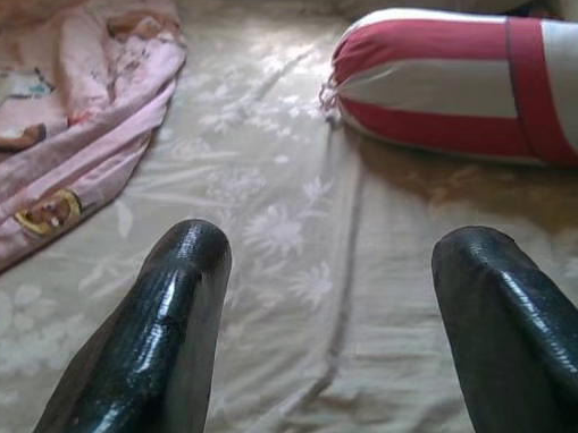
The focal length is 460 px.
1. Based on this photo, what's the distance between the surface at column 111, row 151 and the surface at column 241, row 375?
About 38.7cm, straight-line.
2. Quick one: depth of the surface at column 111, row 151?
Approximately 65.3cm.
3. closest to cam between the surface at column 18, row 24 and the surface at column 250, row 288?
the surface at column 250, row 288
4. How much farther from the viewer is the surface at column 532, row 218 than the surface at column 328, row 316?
13.6cm.
